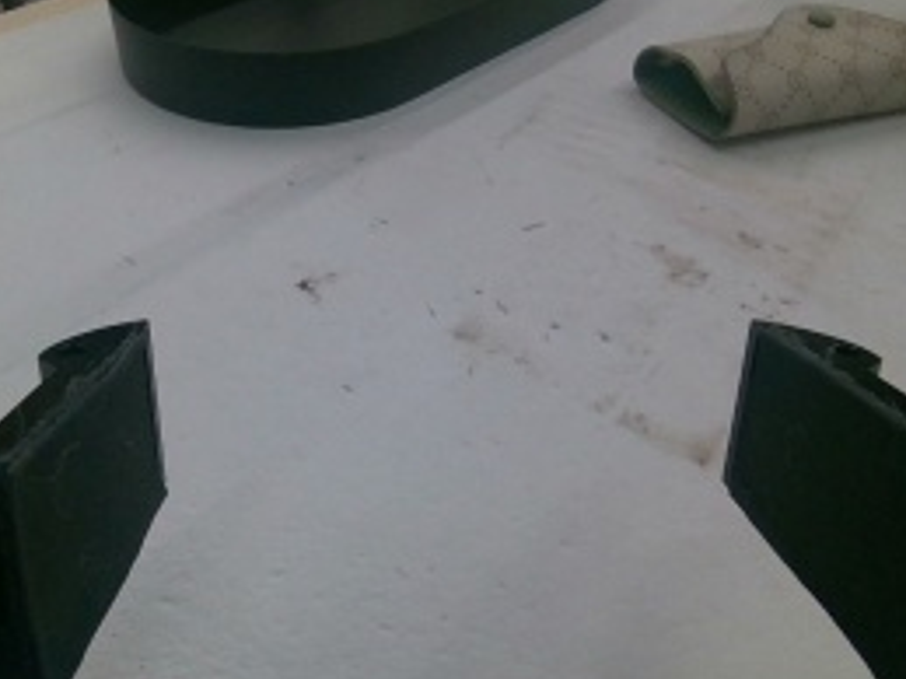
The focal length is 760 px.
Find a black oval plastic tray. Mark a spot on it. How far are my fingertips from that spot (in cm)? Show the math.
Where the fingertips would meet: pixel (442, 407), depth: about 11.4 cm
Black oval plastic tray: pixel (281, 33), depth: about 37.9 cm
Forward = object depth - fingertip depth = 37.9 - 11.4 = 26.5 cm
Right of the fingertips: about -5.8 cm
Down from the fingertips: about -17.0 cm
Distance = sqrt(forward^2 + right^2 + down^2) = sqrt(26.5^2 + (-5.8)^2 + (-17.0)^2) = 32.0 cm
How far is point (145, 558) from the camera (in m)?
0.163
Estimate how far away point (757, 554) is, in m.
0.166
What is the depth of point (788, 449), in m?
0.093
